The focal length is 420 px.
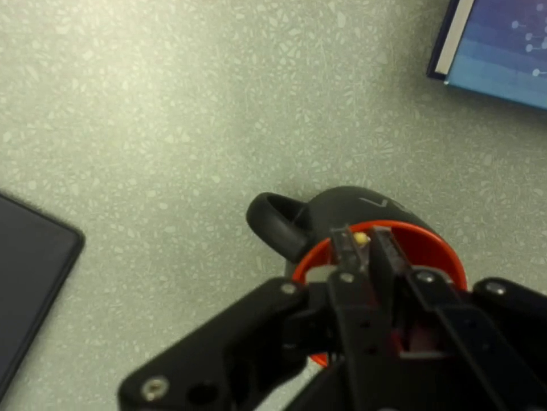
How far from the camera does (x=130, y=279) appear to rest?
0.288m

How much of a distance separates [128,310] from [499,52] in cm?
27.8

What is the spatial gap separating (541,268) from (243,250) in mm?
212

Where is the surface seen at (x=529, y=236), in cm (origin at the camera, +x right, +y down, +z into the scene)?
(17.6, 2.1, 28.4)

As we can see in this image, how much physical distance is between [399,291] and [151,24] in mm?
197

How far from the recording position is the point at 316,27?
23.7cm

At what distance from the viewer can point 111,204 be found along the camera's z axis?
10.63 inches

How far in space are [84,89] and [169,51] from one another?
0.055 metres

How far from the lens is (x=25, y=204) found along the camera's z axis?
0.269 m

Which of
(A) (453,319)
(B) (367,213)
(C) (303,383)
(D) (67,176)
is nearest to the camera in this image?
(A) (453,319)

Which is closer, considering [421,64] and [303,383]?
[421,64]

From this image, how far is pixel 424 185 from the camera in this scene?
0.885 ft

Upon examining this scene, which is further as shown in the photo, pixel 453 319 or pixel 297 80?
pixel 297 80

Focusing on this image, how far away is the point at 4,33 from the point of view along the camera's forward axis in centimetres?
23.6

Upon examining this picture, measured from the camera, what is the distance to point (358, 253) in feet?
0.485

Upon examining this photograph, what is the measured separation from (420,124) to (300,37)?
0.295 feet

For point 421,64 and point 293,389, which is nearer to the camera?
point 293,389

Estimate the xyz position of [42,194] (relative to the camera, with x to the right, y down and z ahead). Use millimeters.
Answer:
(-146, -7, 267)

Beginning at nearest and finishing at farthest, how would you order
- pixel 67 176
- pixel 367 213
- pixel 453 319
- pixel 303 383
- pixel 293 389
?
pixel 453 319 → pixel 293 389 → pixel 367 213 → pixel 67 176 → pixel 303 383

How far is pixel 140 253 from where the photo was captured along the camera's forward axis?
0.282m

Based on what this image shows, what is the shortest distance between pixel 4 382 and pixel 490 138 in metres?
0.371

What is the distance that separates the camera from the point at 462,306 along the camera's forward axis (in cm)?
10.5

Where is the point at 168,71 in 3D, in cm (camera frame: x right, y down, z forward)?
(-6.0, -7.8, 24.4)
